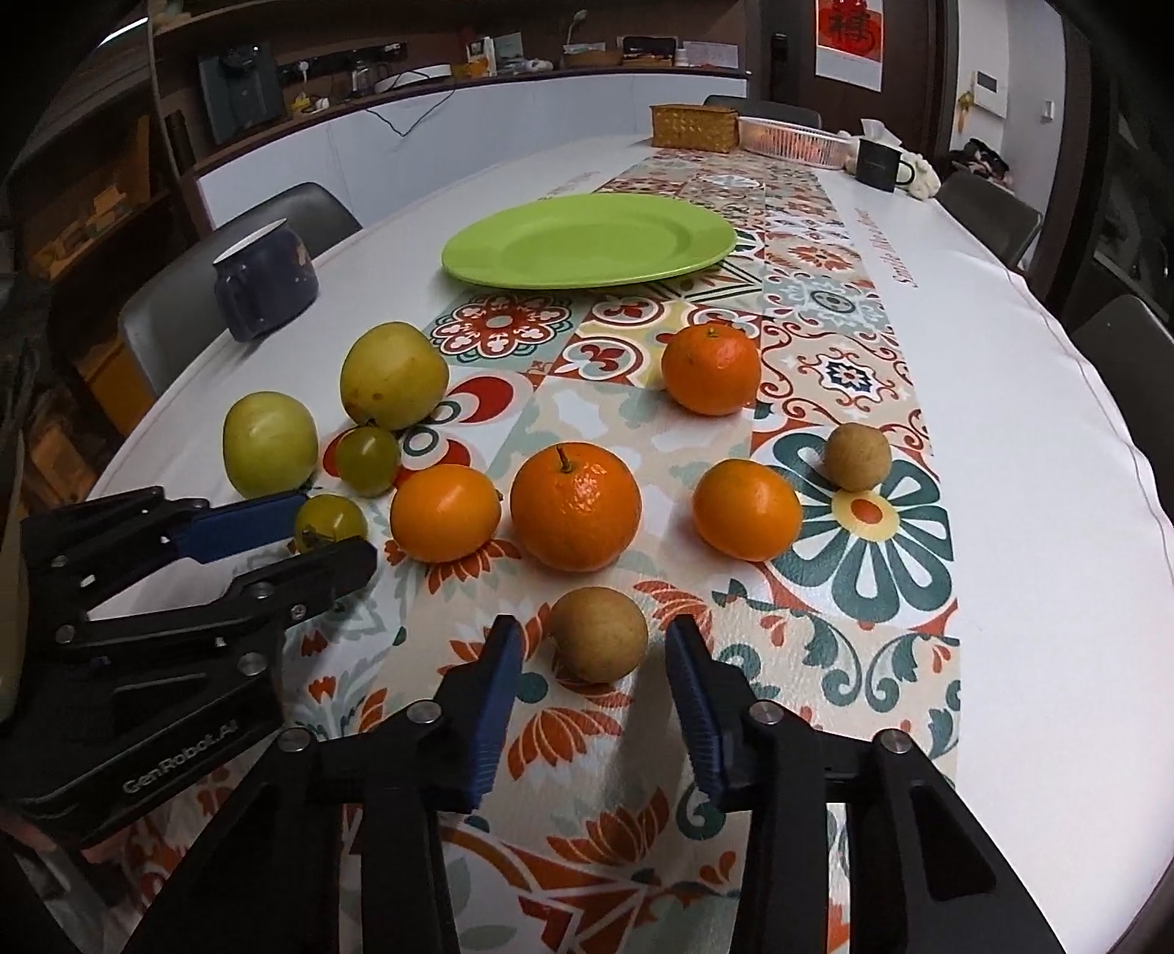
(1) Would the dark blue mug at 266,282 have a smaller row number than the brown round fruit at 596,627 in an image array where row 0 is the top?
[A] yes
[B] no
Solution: A
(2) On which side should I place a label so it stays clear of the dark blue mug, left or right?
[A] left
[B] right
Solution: B
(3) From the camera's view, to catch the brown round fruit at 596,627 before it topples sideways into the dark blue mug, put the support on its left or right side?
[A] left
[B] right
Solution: A
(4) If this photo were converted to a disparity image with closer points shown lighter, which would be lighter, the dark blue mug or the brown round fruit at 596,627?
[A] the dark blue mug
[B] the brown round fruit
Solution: B
